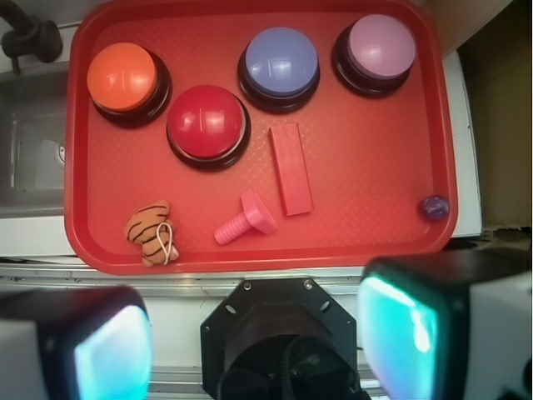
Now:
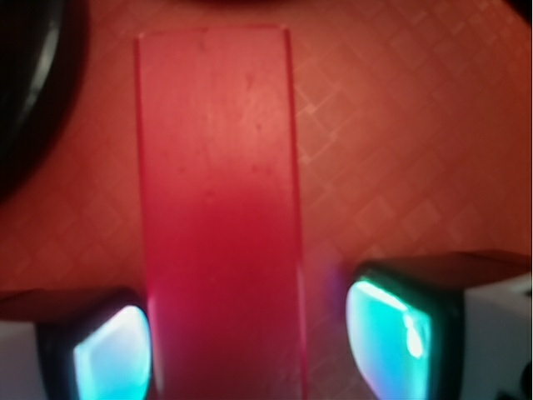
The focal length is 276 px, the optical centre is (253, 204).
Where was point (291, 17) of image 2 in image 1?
[297, 117]
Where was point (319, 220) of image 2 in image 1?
[308, 160]
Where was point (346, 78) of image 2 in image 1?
[310, 129]
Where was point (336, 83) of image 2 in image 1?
[308, 130]
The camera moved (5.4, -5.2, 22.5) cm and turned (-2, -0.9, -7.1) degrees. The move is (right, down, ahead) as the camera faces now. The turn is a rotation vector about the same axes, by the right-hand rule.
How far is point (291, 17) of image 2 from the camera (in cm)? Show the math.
In image 1: (297, 117)
Lens distortion: too large to triangulate
Depth ~ 6.2 cm
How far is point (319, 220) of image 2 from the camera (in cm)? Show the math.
In image 1: (308, 160)
Lens distortion: small
With the camera's turn undone = (308, 160) rotated by (2, 0.9, 7.1) degrees = (319, 157)
Shift in y = 157 - 220 = -63 px
Pixels from centre = 157 - 204 = -47 px
Depth = (focal length * move down - pixels from centre * move ahead) / shift = (276 * (-5.2) - (-47) * 22.5) / (-63) = (-1435.2 - (-1057.5)) / (-63) = -377.7 / (-63) = 6.0 cm
